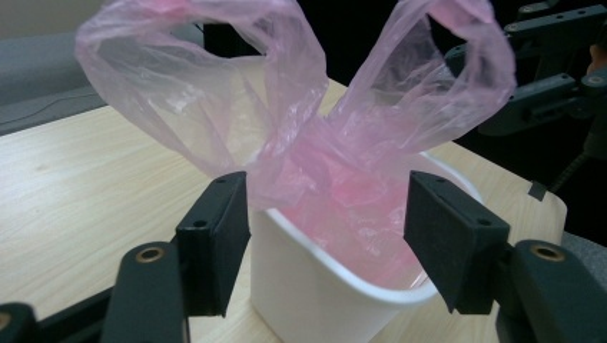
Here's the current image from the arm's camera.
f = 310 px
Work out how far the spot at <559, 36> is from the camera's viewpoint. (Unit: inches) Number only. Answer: 7.4
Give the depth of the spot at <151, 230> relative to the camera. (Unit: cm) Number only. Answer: 31.8
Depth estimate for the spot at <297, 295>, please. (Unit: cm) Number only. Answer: 20.2
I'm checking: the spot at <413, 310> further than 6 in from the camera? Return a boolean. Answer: true
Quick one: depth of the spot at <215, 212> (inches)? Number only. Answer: 3.0
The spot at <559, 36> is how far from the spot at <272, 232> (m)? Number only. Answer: 0.212
